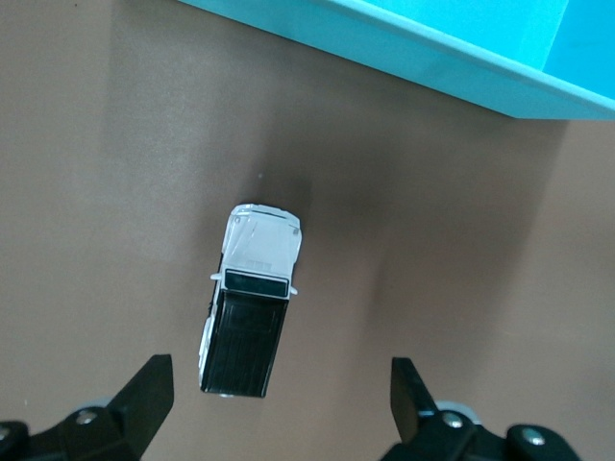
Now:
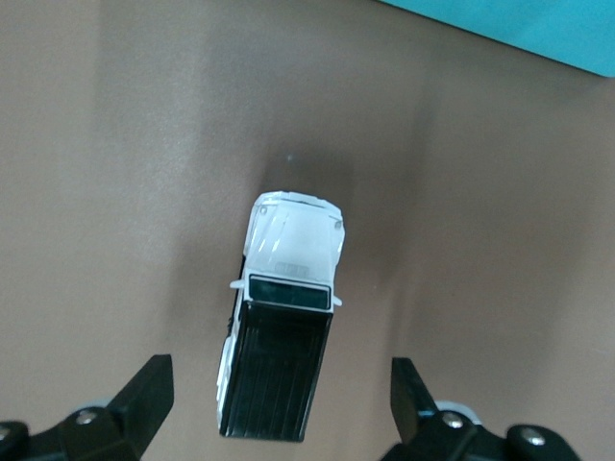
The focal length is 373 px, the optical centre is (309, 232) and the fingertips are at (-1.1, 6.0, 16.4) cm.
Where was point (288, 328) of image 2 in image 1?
[254, 310]
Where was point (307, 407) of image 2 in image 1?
[269, 370]
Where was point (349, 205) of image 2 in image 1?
[307, 213]
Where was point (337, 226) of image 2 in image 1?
[295, 232]
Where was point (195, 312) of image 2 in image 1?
[182, 297]
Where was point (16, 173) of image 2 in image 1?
[38, 184]
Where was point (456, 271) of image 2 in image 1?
[397, 267]
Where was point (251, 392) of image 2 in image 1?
[225, 358]
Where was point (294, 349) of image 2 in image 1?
[258, 326]
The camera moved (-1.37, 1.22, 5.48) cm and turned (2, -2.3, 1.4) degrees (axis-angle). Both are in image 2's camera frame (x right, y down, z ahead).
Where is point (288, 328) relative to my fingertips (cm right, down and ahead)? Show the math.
In image 1: (254, 310)
Lens distortion: small
With the camera's turn undone = (254, 310) rotated by (-2, 2.3, -1.4) degrees = (271, 324)
Shift in x = 271 - 288 = -17 px
Pixels from centre = 271 - 309 = -38 px
Depth = (focal length * move right - pixels from centre * move ahead) / shift = (373 * (-1.37) - (-38) * 5.48) / (-17) = (-511.01 - (-208.24)) / (-17) = -302.77 / (-17) = 17.8 cm
Right of the camera = (x - centre x) * depth / focal length = (288 - 309) * 17.8 / 373 = -1.0 cm
Down from the camera = (y - centre y) * depth / focal length = (328 - 232) * 17.8 / 373 = 4.6 cm
Offset = (right, down, depth) - fingertips = (-1.0, 4.6, 17.8) - (-1.1, 6.0, 16.4) = (0.1, -1.4, 1.4) cm
Would the fingertips close on that exact spot? no
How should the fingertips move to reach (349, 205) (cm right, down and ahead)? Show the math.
In image 1: (307, 213)
Lens distortion: small
With the camera's turn undone = (307, 213) rotated by (-2, 2.3, -1.4) degrees = (322, 226)
Shift in x = 322 - 349 = -27 px
Pixels from centre = 322 - 309 = 13 px
Depth = (focal length * move right - pixels from centre * move ahead) / shift = (373 * (-1.37) - 13 * 5.48) / (-27) = (-511.01 - 71.24) / (-27) = -582.25 / (-27) = 21.6 cm
Right of the camera = (x - centre x) * depth / focal length = (349 - 309) * 21.6 / 373 = 2.3 cm
Down from the camera = (y - centre y) * depth / focal length = (205 - 232) * 21.6 / 373 = -1.6 cm
Offset = (right, down, depth) - fingertips = (2.3, -1.6, 21.6) - (-1.1, 6.0, 16.4) = (3.4, -7.6, 5.2) cm
Would the fingertips close on that exact spot? no
